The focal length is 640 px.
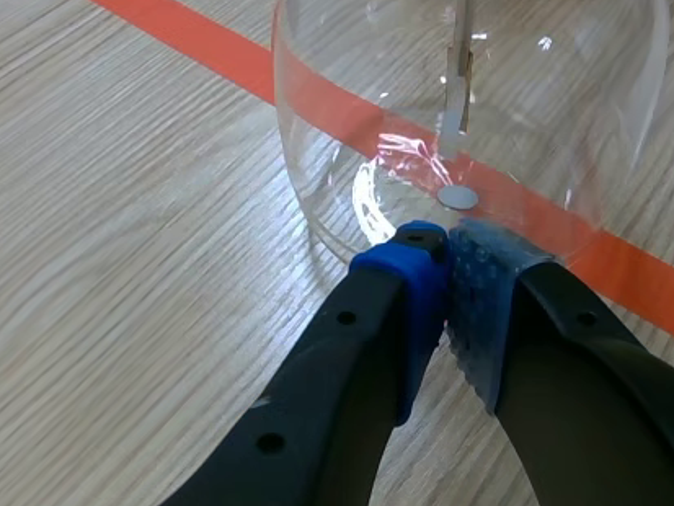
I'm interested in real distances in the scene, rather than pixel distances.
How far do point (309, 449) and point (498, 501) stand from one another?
8.8cm

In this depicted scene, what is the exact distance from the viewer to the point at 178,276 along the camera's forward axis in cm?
19.1

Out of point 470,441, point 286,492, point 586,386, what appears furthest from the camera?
point 470,441

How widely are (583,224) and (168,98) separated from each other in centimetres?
14.8

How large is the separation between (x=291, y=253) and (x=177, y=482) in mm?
68

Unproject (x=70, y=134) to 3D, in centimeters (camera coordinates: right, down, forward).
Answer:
(-9.0, -4.1, 22.5)

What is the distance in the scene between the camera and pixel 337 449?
0.084 meters

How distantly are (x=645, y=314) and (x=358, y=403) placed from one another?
110 mm

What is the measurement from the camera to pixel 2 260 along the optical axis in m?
0.201

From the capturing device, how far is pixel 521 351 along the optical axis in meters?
0.117

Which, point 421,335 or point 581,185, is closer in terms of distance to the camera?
point 421,335

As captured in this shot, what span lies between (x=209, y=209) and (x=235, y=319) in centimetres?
3.9

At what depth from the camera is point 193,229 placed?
0.654 feet

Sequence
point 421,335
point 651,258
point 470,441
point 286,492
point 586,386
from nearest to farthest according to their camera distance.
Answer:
1. point 286,492
2. point 586,386
3. point 421,335
4. point 470,441
5. point 651,258

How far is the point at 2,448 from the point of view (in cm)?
17.1

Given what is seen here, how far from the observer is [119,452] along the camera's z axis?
166mm

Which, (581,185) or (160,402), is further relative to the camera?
(581,185)

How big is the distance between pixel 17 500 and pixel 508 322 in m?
0.126

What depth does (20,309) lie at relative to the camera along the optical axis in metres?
0.191

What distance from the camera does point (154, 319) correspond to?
0.606 ft

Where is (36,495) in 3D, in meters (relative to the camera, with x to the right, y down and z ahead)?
(-0.072, 0.058, 0.163)

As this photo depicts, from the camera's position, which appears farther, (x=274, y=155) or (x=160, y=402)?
(x=274, y=155)

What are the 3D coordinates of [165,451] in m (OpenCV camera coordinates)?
(-0.042, 0.049, 0.165)
